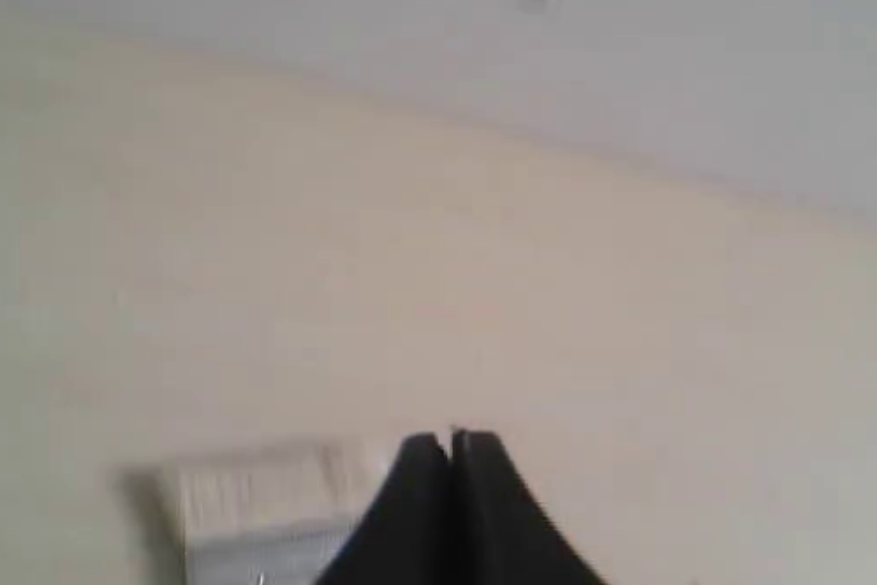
For alignment with the paint brush at (261, 527), what lateral step should the arm take in mm?
left: 80 millimeters
After a 100 millimeters push forward along its pointing axis, is the end effector still shy of the paint brush at (261, 527)? Answer yes or no.
yes
